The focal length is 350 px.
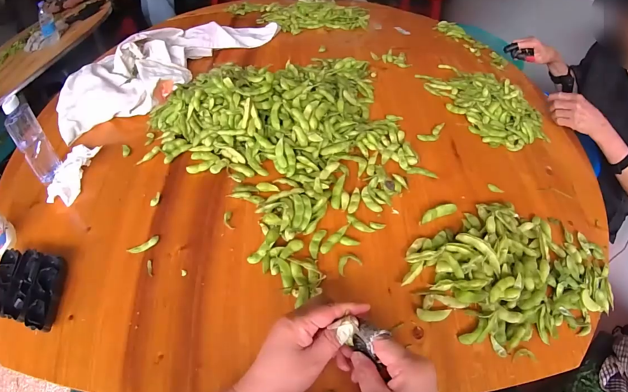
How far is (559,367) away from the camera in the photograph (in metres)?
0.311

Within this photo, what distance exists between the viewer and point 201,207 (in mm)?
461

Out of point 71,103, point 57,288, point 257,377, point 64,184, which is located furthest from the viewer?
point 71,103

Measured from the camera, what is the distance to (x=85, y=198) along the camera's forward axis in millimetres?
481

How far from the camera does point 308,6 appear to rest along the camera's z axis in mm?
857

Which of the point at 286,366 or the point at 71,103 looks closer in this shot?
the point at 286,366

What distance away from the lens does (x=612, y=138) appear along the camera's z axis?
532mm

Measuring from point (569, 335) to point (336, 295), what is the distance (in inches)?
12.69

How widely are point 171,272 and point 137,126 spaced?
329 mm

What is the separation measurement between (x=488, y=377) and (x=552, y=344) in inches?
4.17

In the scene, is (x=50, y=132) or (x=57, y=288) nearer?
(x=57, y=288)

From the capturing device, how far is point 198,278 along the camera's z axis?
0.394m

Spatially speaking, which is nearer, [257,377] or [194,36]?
[257,377]

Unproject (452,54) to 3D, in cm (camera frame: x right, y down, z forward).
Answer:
(34.6, -37.6, 78.4)

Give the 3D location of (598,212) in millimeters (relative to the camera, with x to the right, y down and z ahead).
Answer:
(518, 17, 472)

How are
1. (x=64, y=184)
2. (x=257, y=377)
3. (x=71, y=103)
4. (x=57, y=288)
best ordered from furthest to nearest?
(x=71, y=103)
(x=64, y=184)
(x=57, y=288)
(x=257, y=377)

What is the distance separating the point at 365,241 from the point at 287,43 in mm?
570

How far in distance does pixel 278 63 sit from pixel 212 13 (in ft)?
1.319

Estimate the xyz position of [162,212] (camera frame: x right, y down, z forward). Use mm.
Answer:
(-214, 20, 454)

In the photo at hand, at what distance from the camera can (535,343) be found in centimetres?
33.2

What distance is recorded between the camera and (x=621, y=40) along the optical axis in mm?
554

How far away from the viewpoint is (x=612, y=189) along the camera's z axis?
61.3cm

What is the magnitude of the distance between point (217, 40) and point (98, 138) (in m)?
0.351
